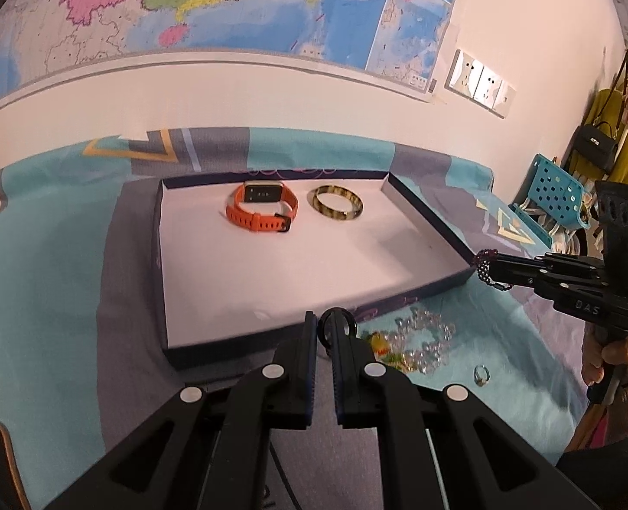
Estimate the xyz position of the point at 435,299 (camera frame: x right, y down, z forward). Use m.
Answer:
(0.119, 0.044, 0.241)

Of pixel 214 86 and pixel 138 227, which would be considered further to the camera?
pixel 214 86

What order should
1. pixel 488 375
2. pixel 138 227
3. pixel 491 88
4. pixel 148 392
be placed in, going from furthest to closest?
1. pixel 491 88
2. pixel 138 227
3. pixel 488 375
4. pixel 148 392

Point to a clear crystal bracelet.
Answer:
(423, 344)

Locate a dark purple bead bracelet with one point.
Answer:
(488, 268)

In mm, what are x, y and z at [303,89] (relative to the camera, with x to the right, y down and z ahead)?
(-16, -236, 327)

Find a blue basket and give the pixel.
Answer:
(553, 188)

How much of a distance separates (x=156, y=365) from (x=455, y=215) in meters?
0.43

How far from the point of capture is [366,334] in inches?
7.82

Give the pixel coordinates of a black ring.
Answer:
(322, 330)

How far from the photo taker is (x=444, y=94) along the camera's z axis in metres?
0.40

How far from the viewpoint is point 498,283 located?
0.19 meters

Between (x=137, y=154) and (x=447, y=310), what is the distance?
0.42 meters

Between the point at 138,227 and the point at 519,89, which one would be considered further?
the point at 519,89

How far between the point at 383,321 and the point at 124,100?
0.40 meters

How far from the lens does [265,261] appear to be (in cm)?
22.6

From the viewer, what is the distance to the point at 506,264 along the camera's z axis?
17.8 cm

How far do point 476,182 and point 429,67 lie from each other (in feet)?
1.11

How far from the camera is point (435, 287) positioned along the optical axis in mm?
223

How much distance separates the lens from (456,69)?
35.7 centimetres

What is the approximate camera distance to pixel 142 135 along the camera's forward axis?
0.896 ft

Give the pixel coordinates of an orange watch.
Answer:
[261, 212]

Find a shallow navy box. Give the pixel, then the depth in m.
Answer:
(427, 221), 0.312 m
